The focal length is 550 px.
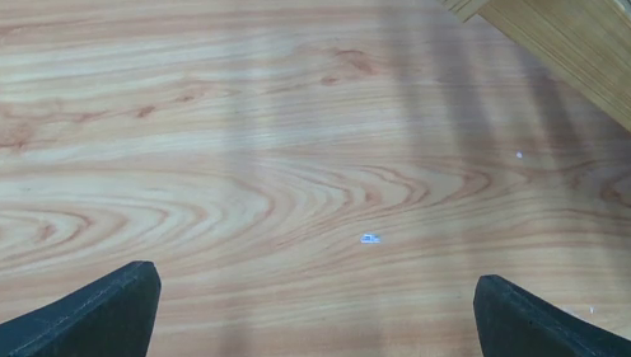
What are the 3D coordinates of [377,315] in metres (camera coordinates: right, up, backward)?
(0.025, -0.056, -0.219)

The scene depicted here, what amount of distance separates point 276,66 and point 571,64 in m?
0.19

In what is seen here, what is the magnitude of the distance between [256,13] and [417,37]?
94 millimetres

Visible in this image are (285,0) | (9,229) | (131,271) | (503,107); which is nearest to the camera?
(131,271)

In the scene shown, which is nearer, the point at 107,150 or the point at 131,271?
the point at 131,271

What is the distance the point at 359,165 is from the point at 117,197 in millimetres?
115

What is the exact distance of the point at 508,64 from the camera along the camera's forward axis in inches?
11.40

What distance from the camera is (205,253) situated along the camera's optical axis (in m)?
0.24

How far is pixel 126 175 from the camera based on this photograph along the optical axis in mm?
265

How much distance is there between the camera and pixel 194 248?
24.1cm

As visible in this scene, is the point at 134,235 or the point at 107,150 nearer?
the point at 134,235

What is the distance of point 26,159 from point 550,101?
263 millimetres

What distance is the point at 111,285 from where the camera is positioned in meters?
0.12

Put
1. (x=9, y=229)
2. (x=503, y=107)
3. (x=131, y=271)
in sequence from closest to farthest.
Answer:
(x=131, y=271) < (x=9, y=229) < (x=503, y=107)

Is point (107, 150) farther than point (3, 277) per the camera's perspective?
Yes

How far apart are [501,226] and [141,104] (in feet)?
0.62

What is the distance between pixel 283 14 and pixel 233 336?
0.618 ft

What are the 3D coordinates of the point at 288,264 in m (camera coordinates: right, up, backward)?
(-0.012, -0.037, -0.234)

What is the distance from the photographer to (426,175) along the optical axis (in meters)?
0.26

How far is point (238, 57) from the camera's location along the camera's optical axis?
0.998ft

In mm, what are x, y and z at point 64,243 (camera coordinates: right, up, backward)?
(-114, -30, -247)

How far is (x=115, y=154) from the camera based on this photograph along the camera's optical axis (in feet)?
0.90

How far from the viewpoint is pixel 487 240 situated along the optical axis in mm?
235
